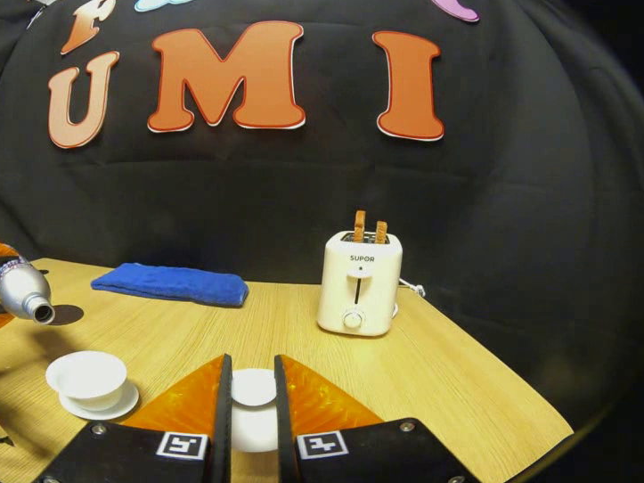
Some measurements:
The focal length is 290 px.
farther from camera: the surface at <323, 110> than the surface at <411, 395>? Yes
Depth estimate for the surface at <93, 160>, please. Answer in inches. Roughly 19.8 inches.
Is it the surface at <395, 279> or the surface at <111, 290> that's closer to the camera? I'd say the surface at <395, 279>.
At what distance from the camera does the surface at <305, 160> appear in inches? Approximately 21.4 inches.
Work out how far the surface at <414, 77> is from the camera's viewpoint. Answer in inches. 18.4 inches.
